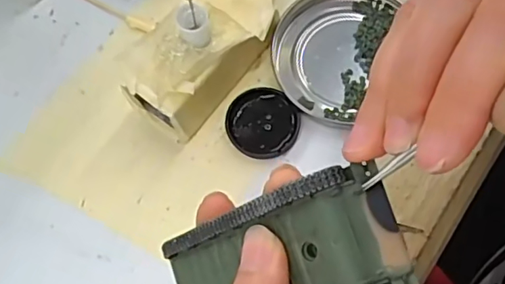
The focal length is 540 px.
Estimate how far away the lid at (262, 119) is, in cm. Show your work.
Opposite edges: (224, 123), (300, 123)
Physical size ≈ 3.8 cm
Size in the image = 300 − 224 = 76 px
Distance = focal length × physical size / size in the image = 540 × 3.8 / 76 = 27.0 cm
